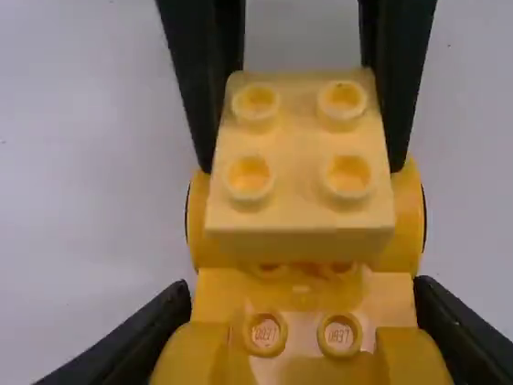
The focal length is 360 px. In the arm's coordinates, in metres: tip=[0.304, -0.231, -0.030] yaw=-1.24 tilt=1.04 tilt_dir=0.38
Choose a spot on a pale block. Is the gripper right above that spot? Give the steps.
Pale block: pixel (299, 160)
Where the gripper would land: (302, 298)
Offset right in the image ≈ 0.003 m
Offset up in the image ≈ 0.015 m
Image right, in the arm's axes = (cos(yaw), sin(yaw)) = (cos(-1.24), sin(-1.24)) = (0.325, -0.946)
Image up, in the arm's axes = (-sin(yaw), cos(yaw)) = (0.946, 0.325)
Move = offset right × image right + offset up × image up = 0.003 × (0.325, -0.946) + 0.015 × (0.946, 0.325) = (0.015, 0.002) m
New position = tip + move = (0.304, -0.231) + (0.015, 0.002) = (0.319, -0.229) m
Distance to move = √(0.015² + 0.002²) = 0.015 m
Lined up (within 0.02 m)? 0.015 < 0.02, so yes
